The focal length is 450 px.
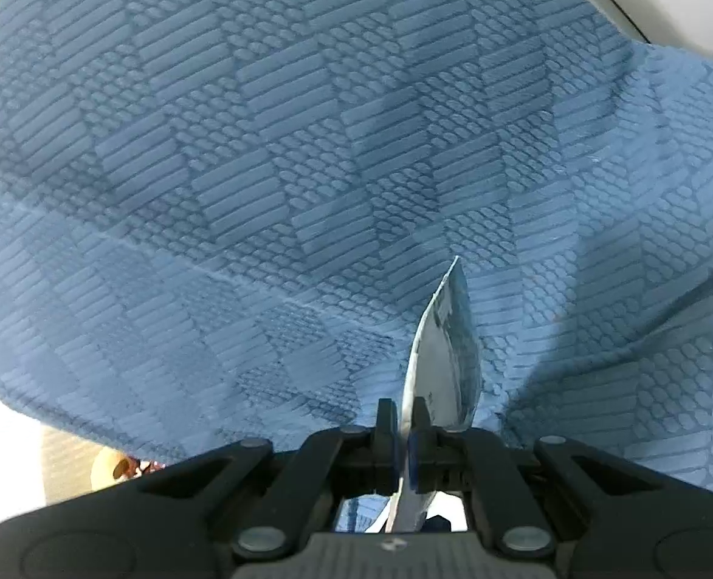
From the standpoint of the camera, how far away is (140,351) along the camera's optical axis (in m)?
0.431

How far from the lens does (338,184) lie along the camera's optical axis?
0.338m

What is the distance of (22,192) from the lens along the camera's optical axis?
0.902 ft

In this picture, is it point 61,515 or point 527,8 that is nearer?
point 61,515

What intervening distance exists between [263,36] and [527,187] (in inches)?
9.65

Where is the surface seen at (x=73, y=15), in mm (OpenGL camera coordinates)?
(-210, 198, -232)

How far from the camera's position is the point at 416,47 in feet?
0.969

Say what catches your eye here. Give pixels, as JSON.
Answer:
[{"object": "thin printed sheet", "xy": [444, 363]}]

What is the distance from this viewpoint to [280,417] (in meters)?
0.507

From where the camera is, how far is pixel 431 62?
303mm

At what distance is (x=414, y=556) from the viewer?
0.169ft

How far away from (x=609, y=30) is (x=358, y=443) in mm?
388

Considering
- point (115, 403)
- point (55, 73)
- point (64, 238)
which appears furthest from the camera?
point (115, 403)

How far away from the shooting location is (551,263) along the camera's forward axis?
0.341 m

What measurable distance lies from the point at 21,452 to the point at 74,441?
0.440 m

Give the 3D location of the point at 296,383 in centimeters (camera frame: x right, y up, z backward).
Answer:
(-6.7, -10.3, -48.6)

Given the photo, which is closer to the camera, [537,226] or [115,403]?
[537,226]

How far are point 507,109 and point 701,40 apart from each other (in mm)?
255
